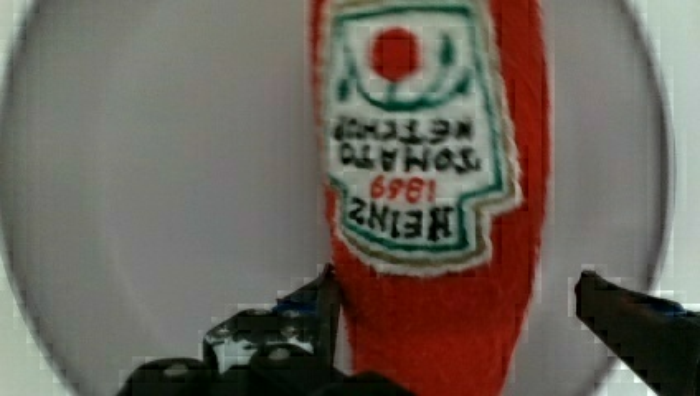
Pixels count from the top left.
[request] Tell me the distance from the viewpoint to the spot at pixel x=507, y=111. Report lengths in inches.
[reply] 5.3 inches
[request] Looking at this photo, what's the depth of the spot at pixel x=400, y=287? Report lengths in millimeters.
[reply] 143 millimeters
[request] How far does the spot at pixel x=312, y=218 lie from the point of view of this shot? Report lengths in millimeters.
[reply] 177 millimeters
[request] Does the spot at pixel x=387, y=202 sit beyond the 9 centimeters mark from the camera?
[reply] yep
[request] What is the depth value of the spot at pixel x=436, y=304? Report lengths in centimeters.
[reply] 14.4 centimeters
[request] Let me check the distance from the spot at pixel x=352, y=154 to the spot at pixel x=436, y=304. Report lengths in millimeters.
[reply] 49 millimeters
